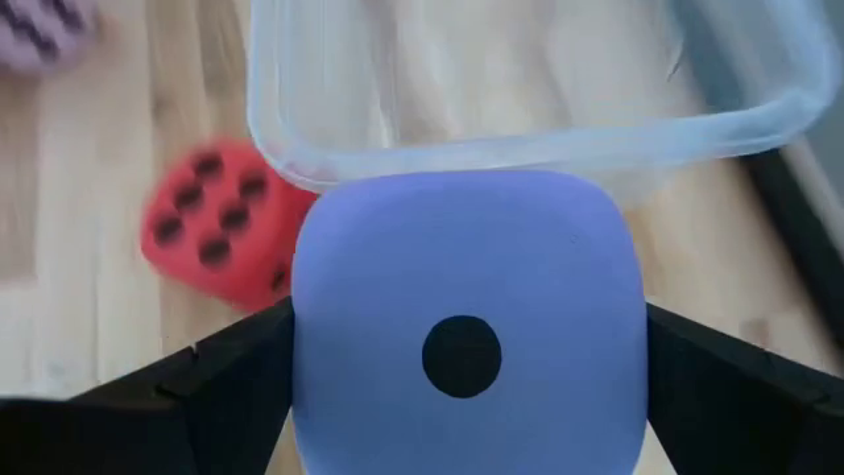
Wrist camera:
The Euclidean distance from the gripper fingertips to the pink die located at (48, 27) is 16 inches.
The Euclidean distance from the gripper fingertips to the red die located at (224, 217) is 6 inches.
